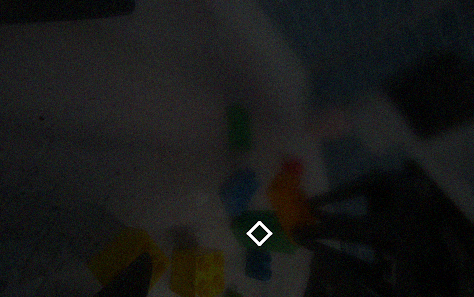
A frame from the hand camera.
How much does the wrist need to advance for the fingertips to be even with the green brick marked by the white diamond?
7.4 centimetres along the approach axis.

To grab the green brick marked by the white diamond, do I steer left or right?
Right!

